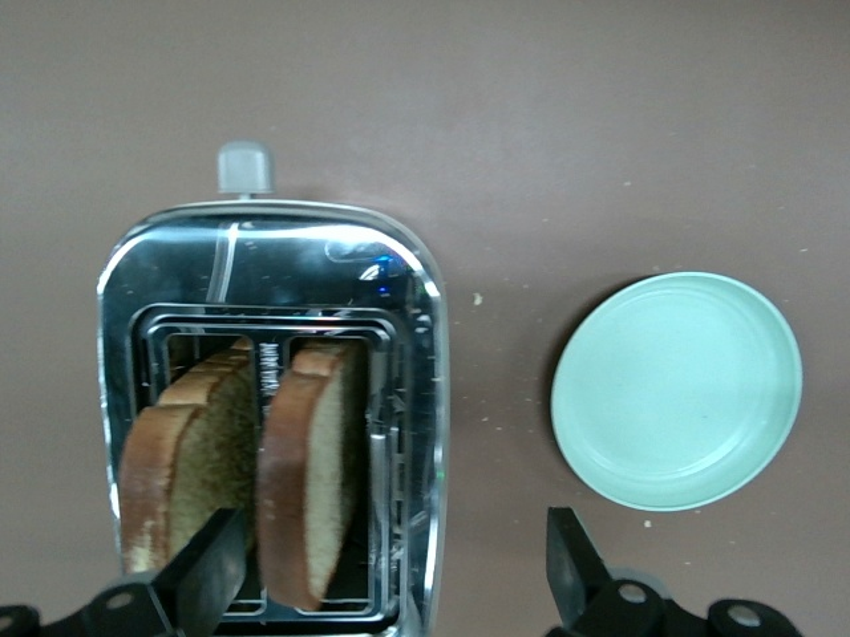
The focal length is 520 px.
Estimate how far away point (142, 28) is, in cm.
36.0
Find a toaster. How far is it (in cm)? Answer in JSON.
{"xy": [275, 272], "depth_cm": 21.4}
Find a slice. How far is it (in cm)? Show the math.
Position in the image: (311, 465)
Opposite edges: (284, 603), (336, 340)
Apparent size = √((336 − 284)² + (603 − 340)²) = 268 px
Physical size ≈ 10.9 cm
Depth = focal length × physical size ÷ apparent size = 520 × 10.9 ÷ 268 = 21.1 cm
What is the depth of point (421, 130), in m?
0.381
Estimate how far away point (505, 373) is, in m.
0.420
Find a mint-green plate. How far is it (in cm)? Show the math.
Position in the image: (678, 390)
Opposite edges: (553, 391), (801, 391)
Apparent size = 801 − 553 = 248 px
Physical size ≈ 20.1 cm
Depth = focal length × physical size ÷ apparent size = 520 × 20.1 ÷ 248 = 42.1 cm
